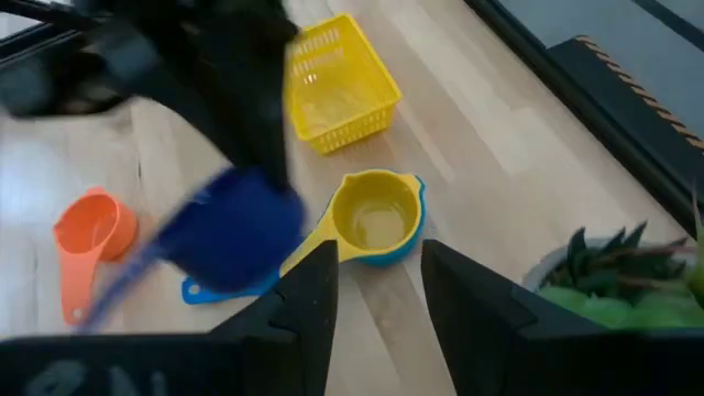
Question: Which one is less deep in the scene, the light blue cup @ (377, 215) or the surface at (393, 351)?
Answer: surface at (393, 351)

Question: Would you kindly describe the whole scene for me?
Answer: Several colourful scoop-shaped cups with handles are on a light wooden surface, including an orange one and a yellow one resting in a blue one. A dark, blurry gripper-like object is in front at the left beside a dark blue cup, and a yellow basket sits near the top. Some greenery is at the right, and black gripper fingers reach in from the bottom.

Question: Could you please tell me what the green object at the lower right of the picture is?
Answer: A succulent-like plant

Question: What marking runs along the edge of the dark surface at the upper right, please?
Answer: Slanted black and orange-tan stripes

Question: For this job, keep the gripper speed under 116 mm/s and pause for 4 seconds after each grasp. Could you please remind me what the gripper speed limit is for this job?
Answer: 116 mm/s

